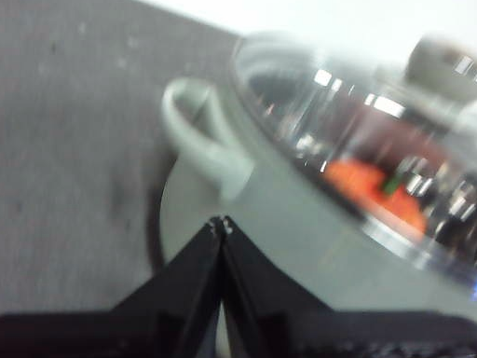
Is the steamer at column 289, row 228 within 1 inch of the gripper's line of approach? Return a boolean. false
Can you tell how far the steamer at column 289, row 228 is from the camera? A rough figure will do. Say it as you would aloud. eight inches
